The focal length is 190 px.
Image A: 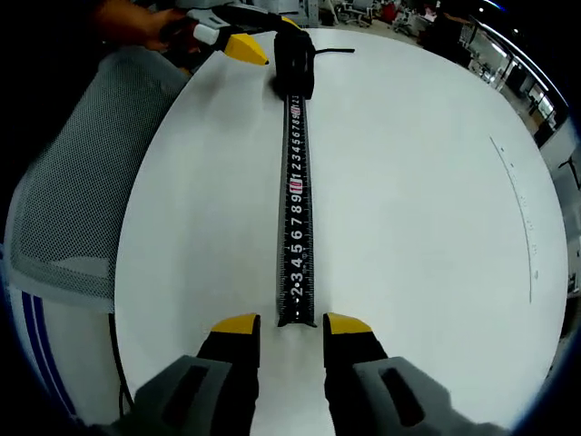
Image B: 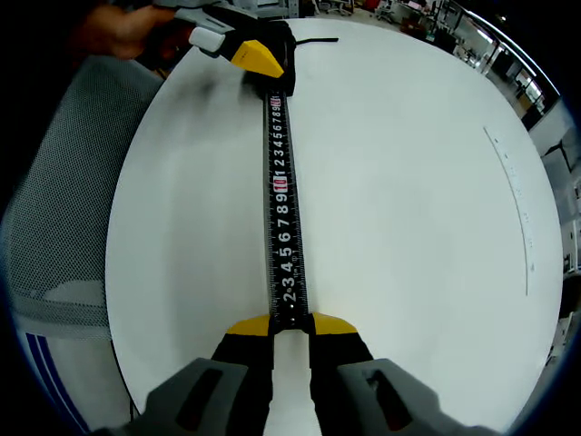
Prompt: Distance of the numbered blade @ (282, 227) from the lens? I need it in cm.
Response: 12.4 cm.

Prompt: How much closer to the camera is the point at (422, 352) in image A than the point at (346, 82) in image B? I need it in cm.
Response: 7.9 cm.

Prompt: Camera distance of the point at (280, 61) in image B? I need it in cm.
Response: 13.8 cm.

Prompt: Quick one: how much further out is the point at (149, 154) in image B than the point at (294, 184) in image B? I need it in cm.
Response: 3.5 cm.

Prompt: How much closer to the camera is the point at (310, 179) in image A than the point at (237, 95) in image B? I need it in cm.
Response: 3.2 cm.

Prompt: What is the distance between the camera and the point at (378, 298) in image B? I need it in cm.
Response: 12.5 cm.

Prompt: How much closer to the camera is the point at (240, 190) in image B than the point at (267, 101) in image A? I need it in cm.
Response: 5.2 cm.

